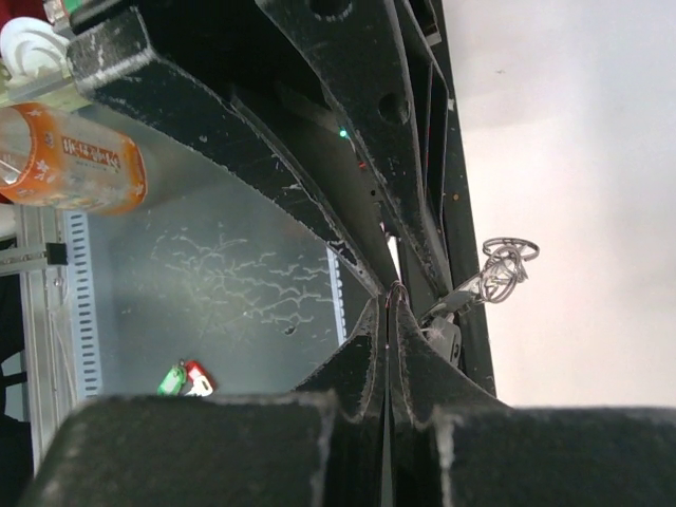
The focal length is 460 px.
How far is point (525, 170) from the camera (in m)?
0.47
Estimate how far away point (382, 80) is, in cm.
10.2
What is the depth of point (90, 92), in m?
0.09
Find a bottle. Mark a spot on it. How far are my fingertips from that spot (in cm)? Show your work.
Where the fingertips would meet: pixel (387, 305), depth: about 14.9 cm
Bottle: pixel (57, 163), depth: about 45.0 cm
Ahead = object depth - fingertip depth = 45.0 - 14.9 = 30.1 cm
Right of the fingertips: about -33.2 cm
Down from the fingertips: about -10.7 cm
Straight-line distance = sqrt(ahead^2 + right^2 + down^2) = sqrt(30.1^2 + (-33.2)^2 + (-10.7)^2) = 46.1 cm
